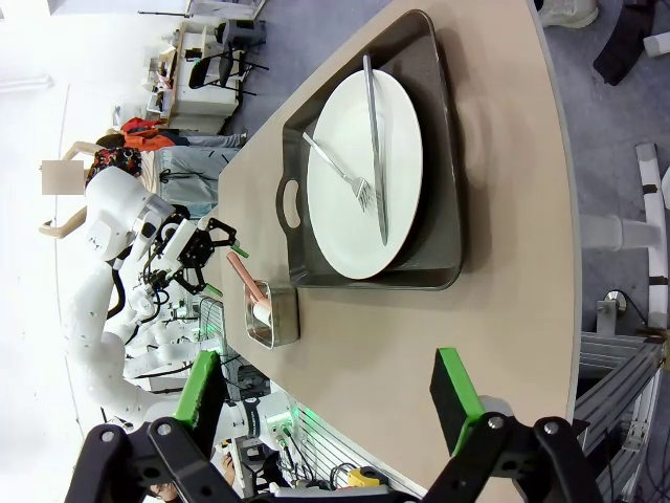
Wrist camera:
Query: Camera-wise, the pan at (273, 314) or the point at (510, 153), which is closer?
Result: the point at (510, 153)
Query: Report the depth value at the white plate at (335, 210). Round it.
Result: ~52 cm
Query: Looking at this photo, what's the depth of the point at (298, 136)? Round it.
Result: ~63 cm
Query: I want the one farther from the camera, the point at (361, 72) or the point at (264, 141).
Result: the point at (264, 141)
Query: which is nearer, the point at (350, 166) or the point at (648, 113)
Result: the point at (350, 166)
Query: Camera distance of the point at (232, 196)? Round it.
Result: ~110 cm
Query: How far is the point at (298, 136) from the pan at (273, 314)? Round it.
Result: ~31 cm
